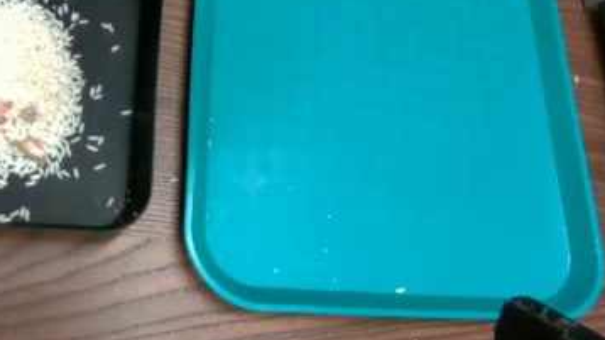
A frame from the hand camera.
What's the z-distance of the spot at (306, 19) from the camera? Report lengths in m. It's 0.394m away.
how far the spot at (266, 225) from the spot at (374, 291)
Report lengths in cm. Looks like 8.2cm.
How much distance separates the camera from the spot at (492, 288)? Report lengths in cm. 39.9cm.
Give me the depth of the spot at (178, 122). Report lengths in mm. Roughly 342mm from the viewpoint.
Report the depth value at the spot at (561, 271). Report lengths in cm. Estimated at 42.5cm.
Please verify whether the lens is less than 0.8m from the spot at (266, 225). Yes.
